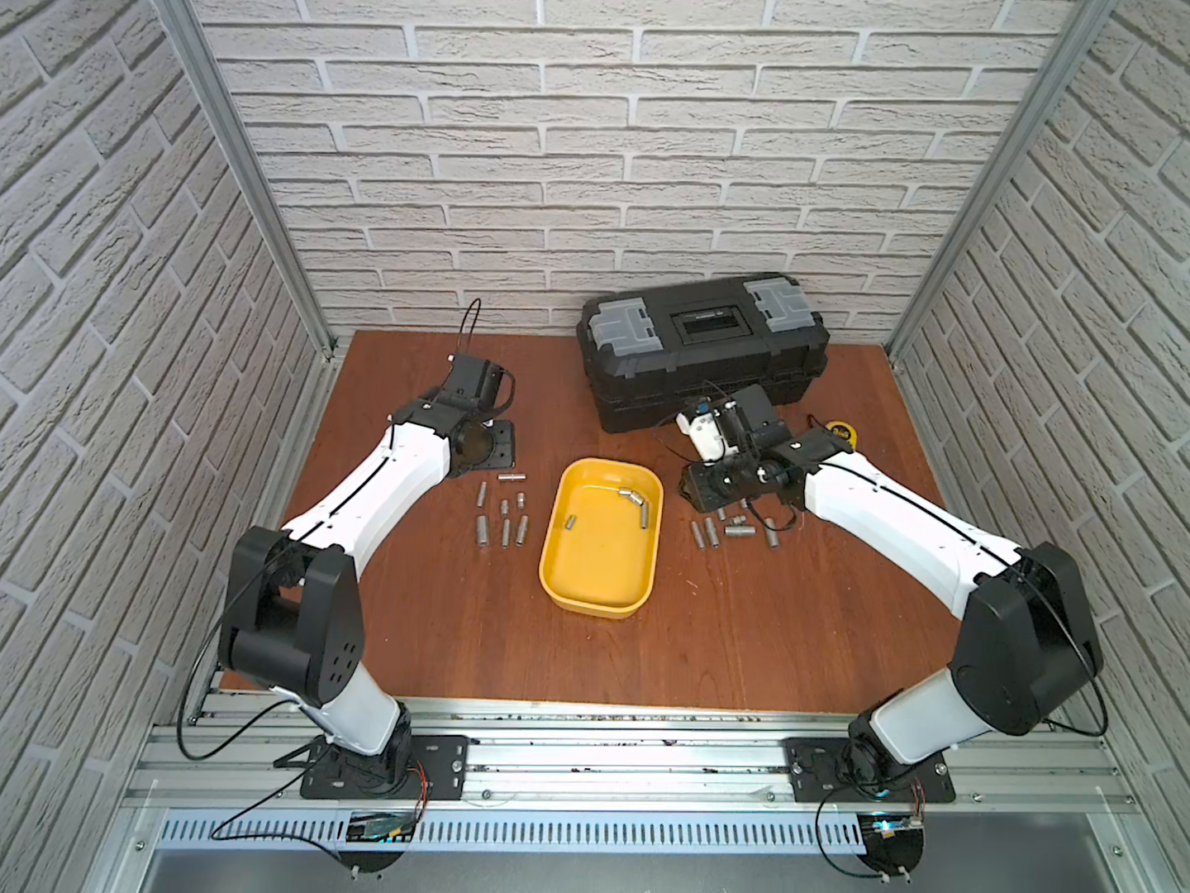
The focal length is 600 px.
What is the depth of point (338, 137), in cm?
93.6
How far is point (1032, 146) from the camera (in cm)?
90.4
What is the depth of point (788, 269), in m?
1.135
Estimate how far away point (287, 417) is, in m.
1.138
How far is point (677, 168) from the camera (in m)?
0.981
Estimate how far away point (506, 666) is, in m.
0.841
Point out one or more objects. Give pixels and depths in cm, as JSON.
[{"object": "black plastic toolbox", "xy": [649, 356], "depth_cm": 97.4}]
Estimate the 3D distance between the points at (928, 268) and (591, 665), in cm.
93.1
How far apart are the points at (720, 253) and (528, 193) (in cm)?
36.9
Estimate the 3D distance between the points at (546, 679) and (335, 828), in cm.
30.0
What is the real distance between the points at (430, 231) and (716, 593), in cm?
77.8
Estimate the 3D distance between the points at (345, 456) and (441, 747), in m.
0.518
